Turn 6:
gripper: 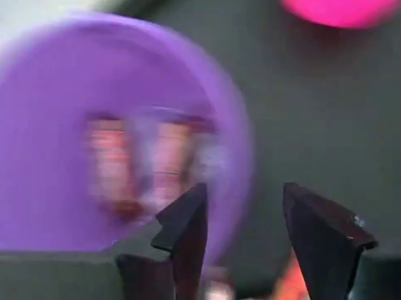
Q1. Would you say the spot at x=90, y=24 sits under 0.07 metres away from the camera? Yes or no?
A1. no

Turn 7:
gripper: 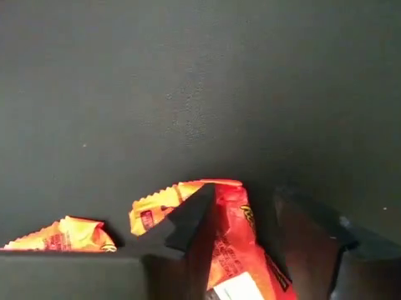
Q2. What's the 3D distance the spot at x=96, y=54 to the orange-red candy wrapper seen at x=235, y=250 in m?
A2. 0.099 metres

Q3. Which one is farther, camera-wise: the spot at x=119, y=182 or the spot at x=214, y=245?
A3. the spot at x=119, y=182

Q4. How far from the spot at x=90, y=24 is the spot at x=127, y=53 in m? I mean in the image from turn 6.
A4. 0.027 metres

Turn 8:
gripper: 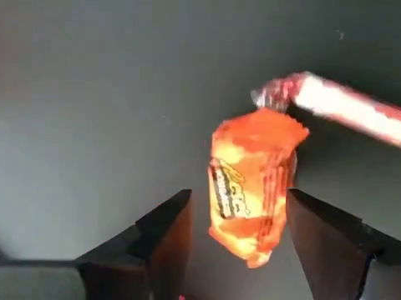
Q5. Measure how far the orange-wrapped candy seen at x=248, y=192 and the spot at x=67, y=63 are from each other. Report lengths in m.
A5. 0.119 metres

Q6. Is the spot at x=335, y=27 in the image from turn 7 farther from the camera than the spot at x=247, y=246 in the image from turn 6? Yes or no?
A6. no

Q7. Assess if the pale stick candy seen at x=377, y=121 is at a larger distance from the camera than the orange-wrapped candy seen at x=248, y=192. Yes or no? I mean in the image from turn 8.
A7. no

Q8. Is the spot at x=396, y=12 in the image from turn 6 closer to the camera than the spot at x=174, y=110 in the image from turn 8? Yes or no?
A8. no

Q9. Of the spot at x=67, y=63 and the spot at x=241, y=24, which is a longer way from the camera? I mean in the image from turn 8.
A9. the spot at x=67, y=63

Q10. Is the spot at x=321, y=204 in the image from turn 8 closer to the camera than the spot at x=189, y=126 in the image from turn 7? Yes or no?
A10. yes

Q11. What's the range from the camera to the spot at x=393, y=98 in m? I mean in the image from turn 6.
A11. 0.234 metres

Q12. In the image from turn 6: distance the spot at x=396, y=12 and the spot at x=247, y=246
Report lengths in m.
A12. 0.258 metres

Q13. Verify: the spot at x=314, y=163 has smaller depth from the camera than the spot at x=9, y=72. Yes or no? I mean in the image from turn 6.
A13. no

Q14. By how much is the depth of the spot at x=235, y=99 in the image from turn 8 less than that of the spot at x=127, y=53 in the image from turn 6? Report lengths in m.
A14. 0.058 metres

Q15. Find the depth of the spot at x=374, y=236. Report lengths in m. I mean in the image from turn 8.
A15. 0.060 metres

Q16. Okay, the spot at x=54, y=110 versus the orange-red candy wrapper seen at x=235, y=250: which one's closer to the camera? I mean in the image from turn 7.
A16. the orange-red candy wrapper seen at x=235, y=250

